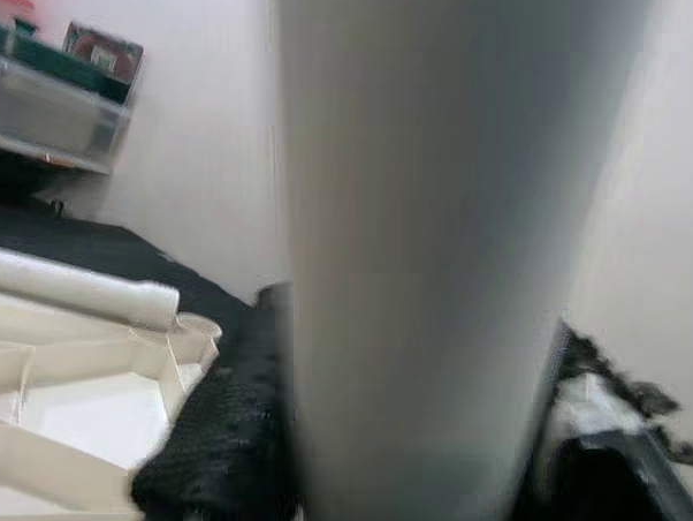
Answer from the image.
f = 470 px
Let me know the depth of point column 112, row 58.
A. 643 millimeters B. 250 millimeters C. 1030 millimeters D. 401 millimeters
C
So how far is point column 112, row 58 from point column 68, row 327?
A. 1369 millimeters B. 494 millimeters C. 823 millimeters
C
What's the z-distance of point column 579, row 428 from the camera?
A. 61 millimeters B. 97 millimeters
A
